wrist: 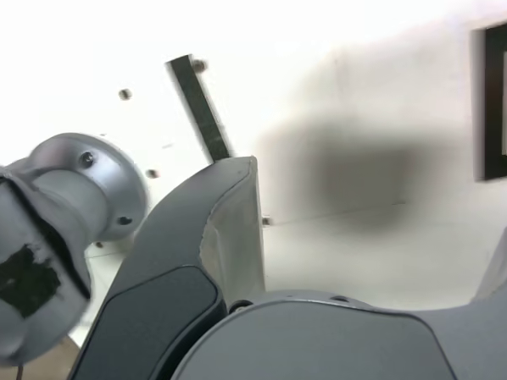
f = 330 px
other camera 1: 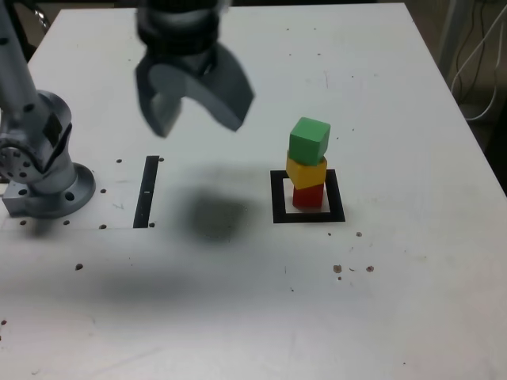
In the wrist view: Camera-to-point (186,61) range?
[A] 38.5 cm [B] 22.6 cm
B
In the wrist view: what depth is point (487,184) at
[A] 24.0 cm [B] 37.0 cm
A
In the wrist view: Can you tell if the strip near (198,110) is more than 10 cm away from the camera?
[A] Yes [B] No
A
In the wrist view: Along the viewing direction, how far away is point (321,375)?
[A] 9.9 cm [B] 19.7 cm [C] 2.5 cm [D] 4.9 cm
D
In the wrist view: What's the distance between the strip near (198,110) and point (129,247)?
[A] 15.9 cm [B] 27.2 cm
A
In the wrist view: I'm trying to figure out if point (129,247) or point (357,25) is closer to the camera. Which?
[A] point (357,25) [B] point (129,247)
A
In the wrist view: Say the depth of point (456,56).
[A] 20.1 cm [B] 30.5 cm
A
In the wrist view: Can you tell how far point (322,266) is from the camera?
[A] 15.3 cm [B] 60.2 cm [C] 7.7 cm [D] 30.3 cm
D
